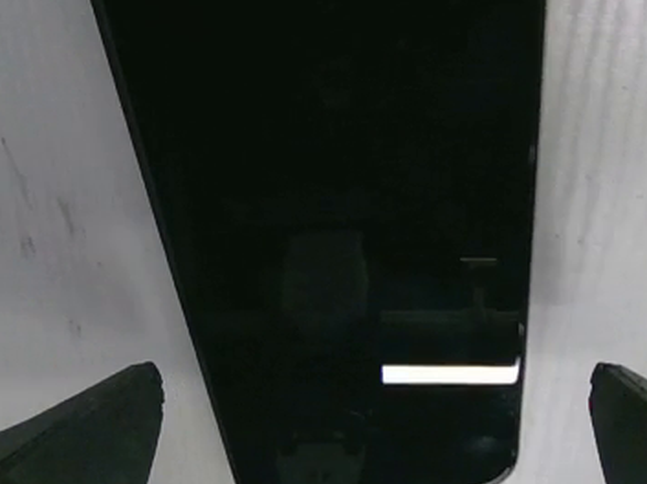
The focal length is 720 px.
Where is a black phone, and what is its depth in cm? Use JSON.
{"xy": [319, 13], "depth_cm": 11.7}
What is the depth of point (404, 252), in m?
0.146
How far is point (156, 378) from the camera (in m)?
0.146
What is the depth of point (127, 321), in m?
0.158
